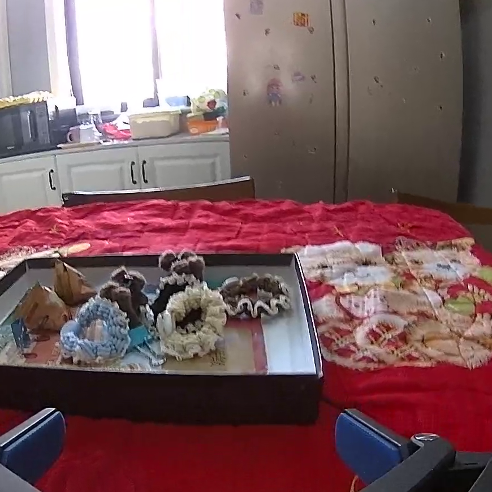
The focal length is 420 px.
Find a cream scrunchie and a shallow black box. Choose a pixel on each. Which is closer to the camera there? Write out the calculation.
Cream scrunchie: pixel (193, 339), depth: about 33.6 cm
Shallow black box: pixel (284, 396), depth: about 25.9 cm
Compare the depths: 25.9 < 33.6
Closer to the camera: shallow black box
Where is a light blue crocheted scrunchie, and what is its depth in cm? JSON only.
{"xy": [77, 347], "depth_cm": 32.9}
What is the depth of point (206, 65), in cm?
204.4
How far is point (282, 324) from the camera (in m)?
0.370
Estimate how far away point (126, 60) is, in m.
2.116
